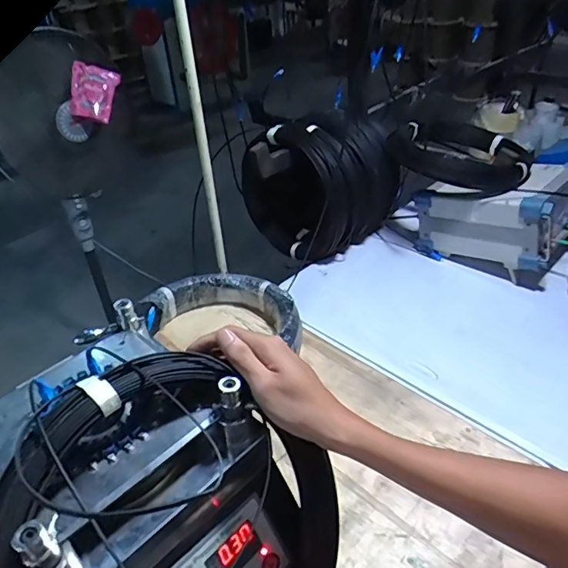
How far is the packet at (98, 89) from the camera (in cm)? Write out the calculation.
Endpoints: (98, 66), (84, 118)
True span ~ 13.9 cm
Apparent span = sqrt((98 - 84)**2 + (118 - 66)**2) = 54 px
Focal length ~ 480 px
Depth = focal length * true span / apparent span = 480 * 13.9 / 54 = 123.6 cm
